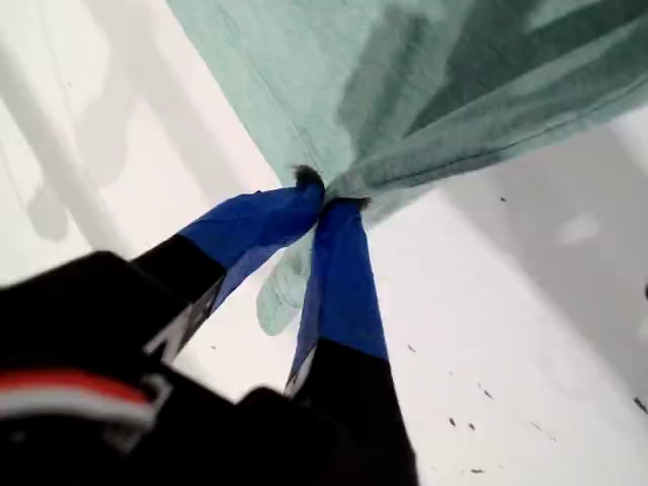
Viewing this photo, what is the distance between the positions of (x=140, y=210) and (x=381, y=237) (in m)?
0.220

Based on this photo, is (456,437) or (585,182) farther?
(456,437)

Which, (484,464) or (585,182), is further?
(484,464)

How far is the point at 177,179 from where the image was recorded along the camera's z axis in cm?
33.3

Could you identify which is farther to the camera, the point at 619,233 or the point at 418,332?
the point at 418,332

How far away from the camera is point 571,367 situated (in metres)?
0.202

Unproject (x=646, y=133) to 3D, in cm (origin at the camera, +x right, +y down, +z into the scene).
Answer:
(10.1, -3.4, 15.5)

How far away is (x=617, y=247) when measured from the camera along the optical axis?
0.562 feet

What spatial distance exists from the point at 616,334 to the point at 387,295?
3.88 inches

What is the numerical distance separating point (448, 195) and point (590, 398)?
100 mm

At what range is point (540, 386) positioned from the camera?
8.44 inches

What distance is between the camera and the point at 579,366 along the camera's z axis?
0.200 m

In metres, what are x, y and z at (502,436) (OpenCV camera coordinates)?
(0.086, 0.092, 0.237)

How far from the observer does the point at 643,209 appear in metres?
0.162

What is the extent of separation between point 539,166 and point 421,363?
0.385 ft

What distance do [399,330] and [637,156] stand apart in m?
0.132

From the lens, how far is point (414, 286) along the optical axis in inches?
9.22

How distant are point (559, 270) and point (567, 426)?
0.075 meters

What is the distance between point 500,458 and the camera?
24.3 centimetres

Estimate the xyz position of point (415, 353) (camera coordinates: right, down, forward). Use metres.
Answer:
(0.048, 0.056, 0.251)

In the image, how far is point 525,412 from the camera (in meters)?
0.224
